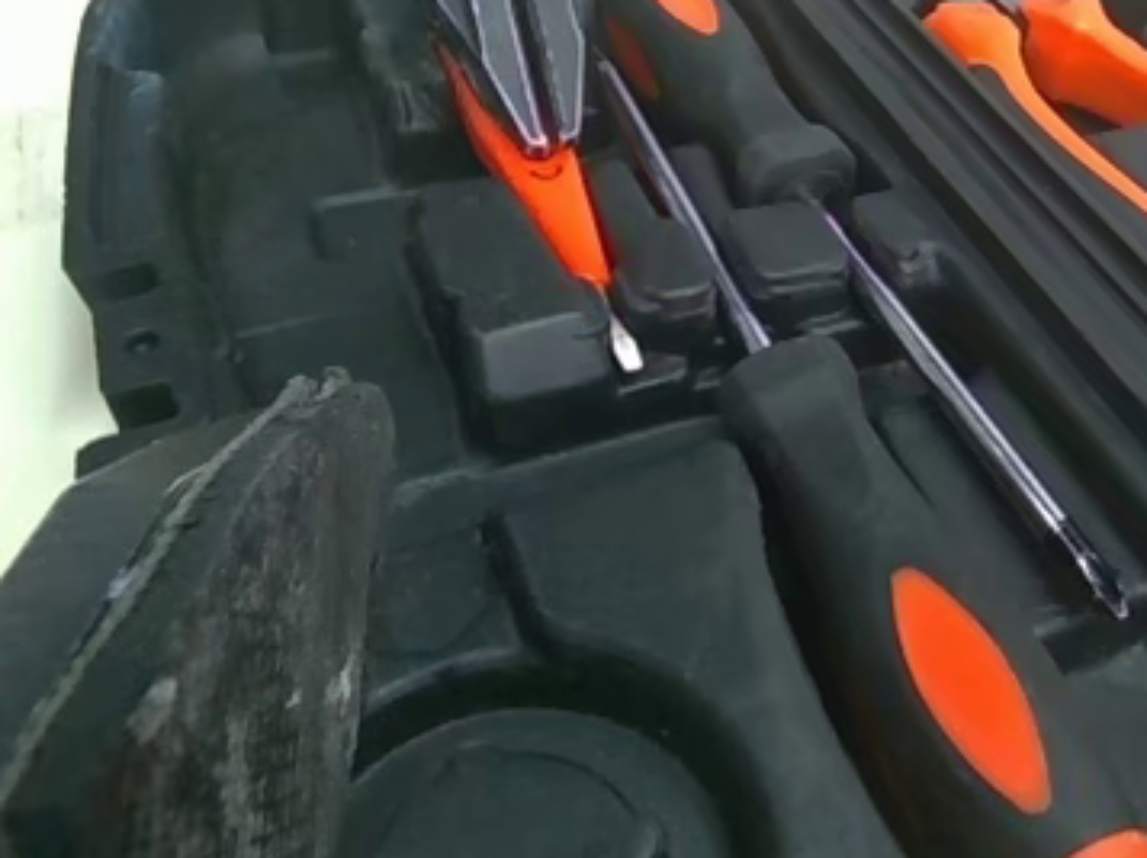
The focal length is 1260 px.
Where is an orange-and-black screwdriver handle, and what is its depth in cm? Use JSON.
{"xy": [1020, 830], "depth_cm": 13.8}
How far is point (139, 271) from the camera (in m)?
0.190
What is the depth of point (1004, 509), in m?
0.187
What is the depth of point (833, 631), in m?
0.161
